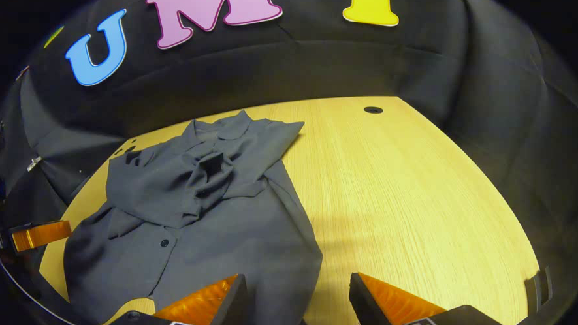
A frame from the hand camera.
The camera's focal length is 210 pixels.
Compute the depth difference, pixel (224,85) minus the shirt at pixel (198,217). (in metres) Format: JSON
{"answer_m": 0.332}

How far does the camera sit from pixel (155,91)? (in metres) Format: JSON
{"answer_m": 0.584}

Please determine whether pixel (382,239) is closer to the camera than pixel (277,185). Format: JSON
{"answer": true}

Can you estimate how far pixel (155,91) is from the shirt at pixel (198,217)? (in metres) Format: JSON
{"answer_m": 0.584}

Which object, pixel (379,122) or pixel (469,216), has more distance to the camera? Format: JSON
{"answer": "pixel (379,122)"}

